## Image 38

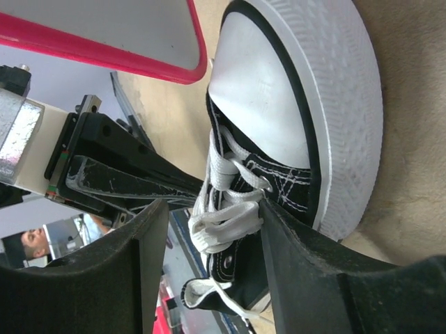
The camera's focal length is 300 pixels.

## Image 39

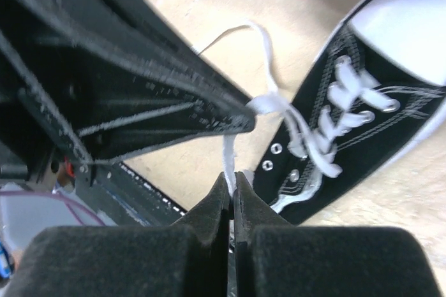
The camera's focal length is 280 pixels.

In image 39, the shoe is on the right.
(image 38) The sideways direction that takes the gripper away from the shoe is left.
